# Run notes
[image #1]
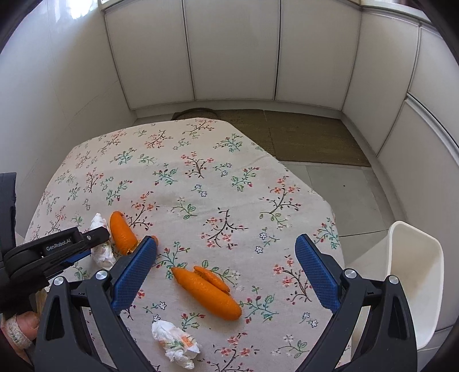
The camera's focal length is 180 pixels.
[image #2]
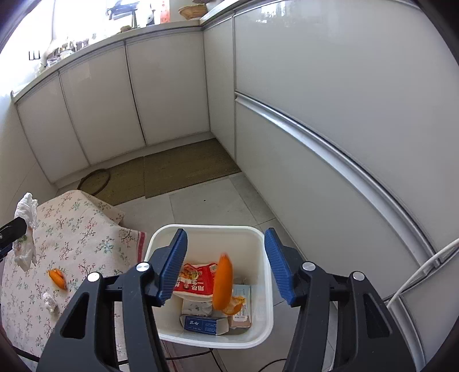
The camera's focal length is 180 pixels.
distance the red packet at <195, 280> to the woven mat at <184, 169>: 25 in
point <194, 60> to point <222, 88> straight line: 11 in
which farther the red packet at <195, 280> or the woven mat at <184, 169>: The woven mat
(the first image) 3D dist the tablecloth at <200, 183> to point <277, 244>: 5 in
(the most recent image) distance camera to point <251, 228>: 13 in
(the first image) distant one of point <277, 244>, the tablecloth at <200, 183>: The tablecloth at <200, 183>
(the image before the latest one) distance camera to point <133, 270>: 3 in
